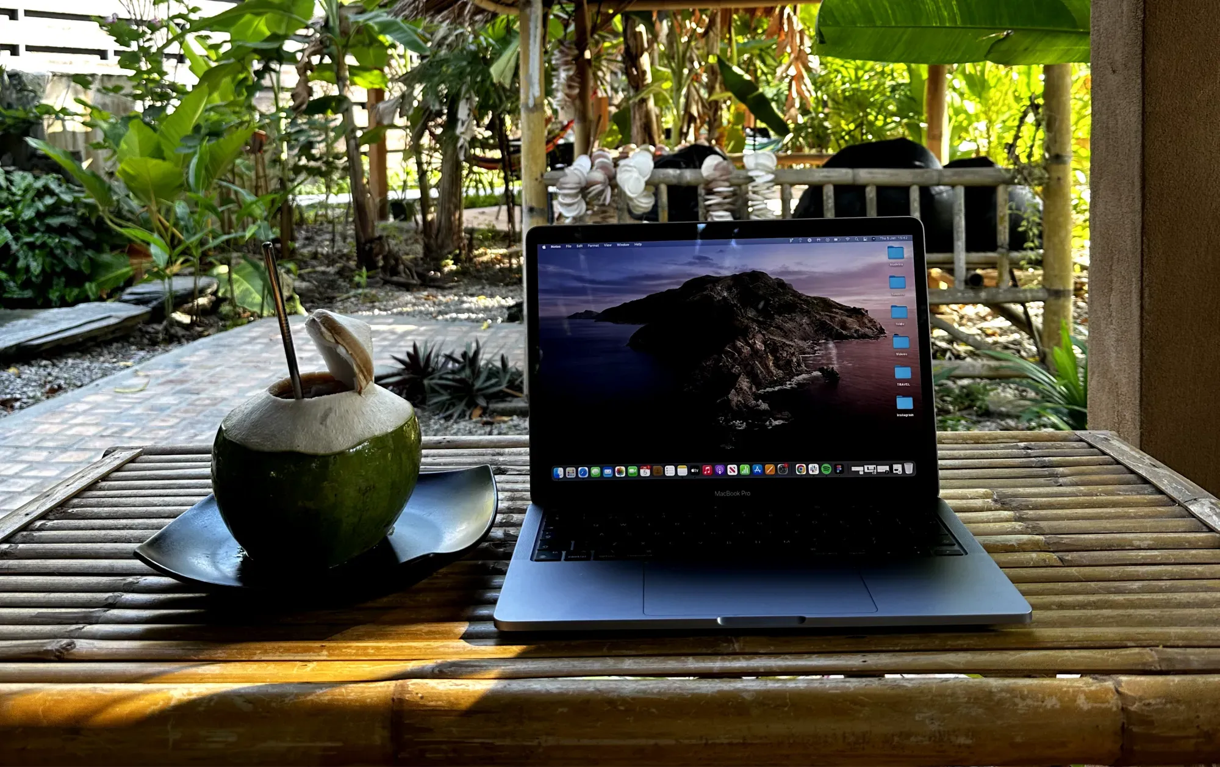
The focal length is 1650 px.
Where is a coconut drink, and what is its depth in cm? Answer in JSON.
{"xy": [317, 456], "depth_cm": 101.0}
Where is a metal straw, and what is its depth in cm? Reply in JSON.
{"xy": [282, 318], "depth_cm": 100.1}
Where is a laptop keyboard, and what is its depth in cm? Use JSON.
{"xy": [739, 536], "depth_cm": 109.9}
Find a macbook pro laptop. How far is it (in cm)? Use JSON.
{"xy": [737, 434], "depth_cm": 116.3}
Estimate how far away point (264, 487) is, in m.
1.011
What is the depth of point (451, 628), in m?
1.026
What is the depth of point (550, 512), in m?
1.165
